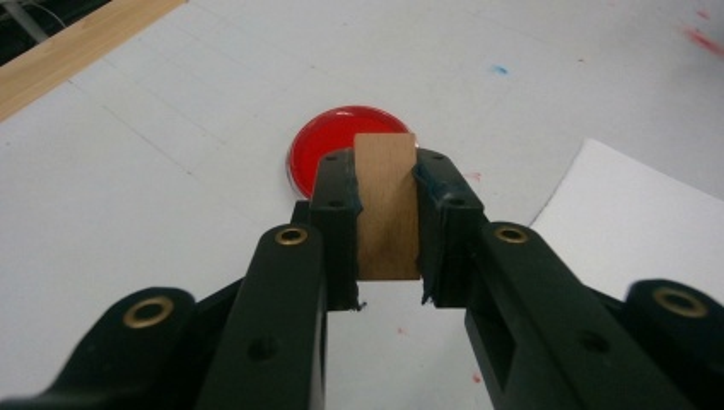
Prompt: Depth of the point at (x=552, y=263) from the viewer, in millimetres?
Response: Approximately 69 mm.

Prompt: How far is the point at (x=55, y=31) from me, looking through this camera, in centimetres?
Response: Approximately 121.4 cm.

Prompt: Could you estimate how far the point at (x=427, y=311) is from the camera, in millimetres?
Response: Approximately 190 mm.

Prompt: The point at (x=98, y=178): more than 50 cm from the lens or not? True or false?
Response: False.

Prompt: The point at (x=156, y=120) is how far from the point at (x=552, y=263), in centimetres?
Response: Approximately 27.6 cm.

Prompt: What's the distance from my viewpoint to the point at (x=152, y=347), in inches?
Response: Approximately 2.1 in.

